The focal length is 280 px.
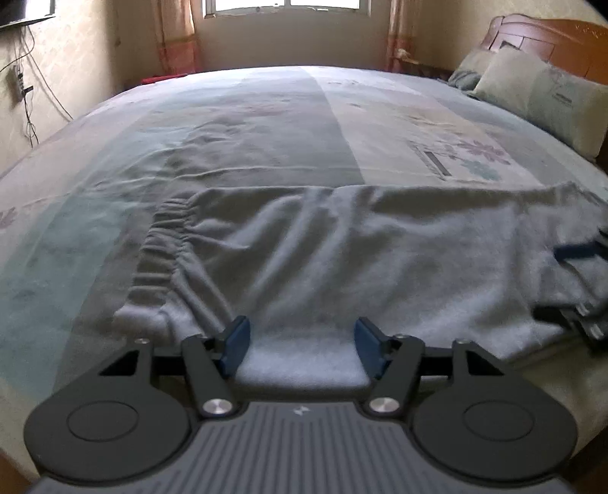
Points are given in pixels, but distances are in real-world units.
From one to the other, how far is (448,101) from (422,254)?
794 mm

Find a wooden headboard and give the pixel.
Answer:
(550, 38)

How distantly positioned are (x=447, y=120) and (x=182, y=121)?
55.0 cm

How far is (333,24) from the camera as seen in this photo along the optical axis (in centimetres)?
177.4

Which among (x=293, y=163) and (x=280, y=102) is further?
(x=280, y=102)

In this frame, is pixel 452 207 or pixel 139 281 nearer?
pixel 139 281

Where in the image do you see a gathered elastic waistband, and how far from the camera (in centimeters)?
[159, 243], 20.3 centimeters

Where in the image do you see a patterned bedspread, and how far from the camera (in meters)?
(265, 125), 0.402 meters

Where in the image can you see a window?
(285, 3)

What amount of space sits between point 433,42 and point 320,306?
9.100ft

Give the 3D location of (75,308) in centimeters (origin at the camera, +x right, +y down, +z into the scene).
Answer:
(-16.7, 3.9, 15.9)

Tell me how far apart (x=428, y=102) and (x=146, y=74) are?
238.8 centimetres

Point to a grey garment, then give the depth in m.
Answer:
(342, 258), 0.197 m

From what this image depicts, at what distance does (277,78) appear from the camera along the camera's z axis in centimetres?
78.9

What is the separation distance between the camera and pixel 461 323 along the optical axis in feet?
0.509

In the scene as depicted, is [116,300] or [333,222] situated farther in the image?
[333,222]

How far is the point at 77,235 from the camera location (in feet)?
0.711

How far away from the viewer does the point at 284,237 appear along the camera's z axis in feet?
0.693

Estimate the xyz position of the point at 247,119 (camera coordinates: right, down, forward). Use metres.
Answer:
(-0.089, -0.229, 0.430)

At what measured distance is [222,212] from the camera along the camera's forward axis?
221 mm

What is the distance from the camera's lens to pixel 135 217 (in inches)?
9.26

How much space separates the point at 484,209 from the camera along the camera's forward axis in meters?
0.246
